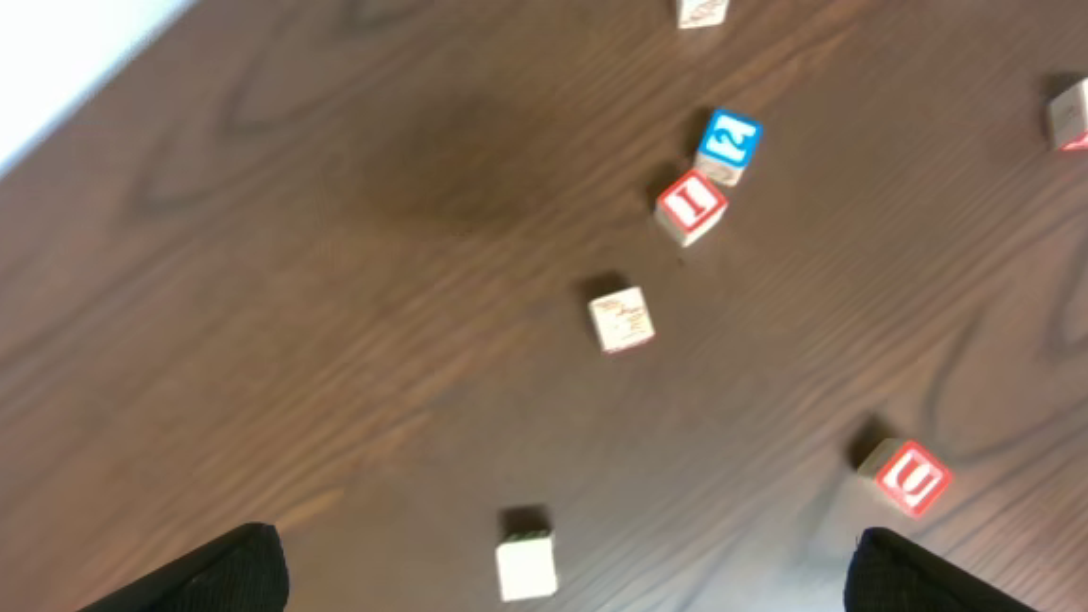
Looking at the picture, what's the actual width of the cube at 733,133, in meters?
0.031 meters

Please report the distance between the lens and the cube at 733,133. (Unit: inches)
14.3 inches

